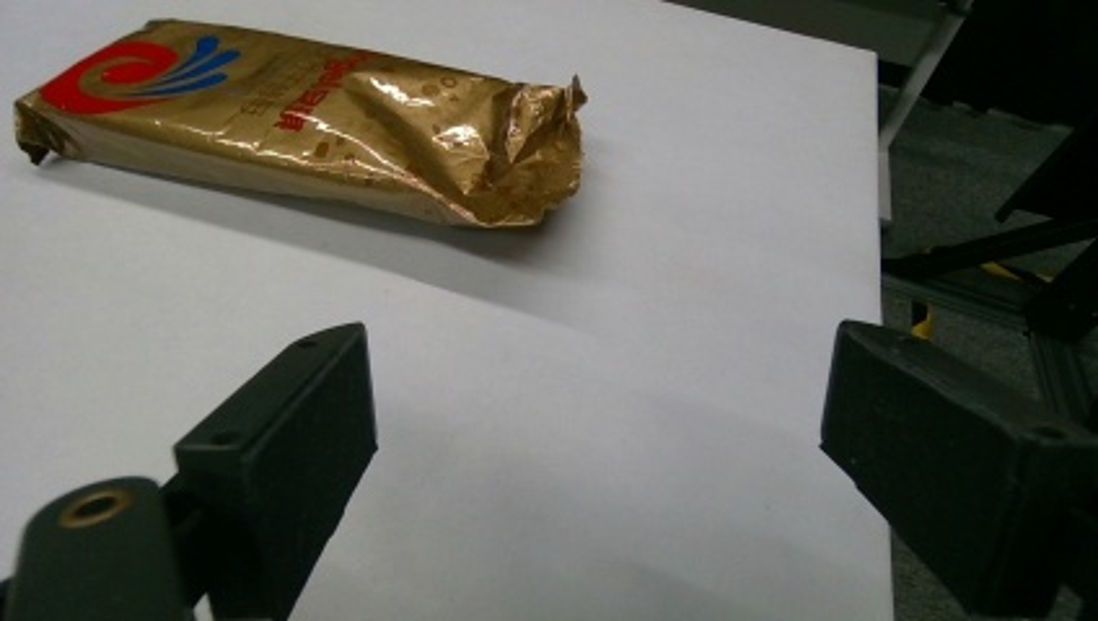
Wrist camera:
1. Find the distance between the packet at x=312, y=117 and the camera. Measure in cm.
It's 18.0 centimetres away.
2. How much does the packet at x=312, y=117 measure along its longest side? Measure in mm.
close to 178 millimetres
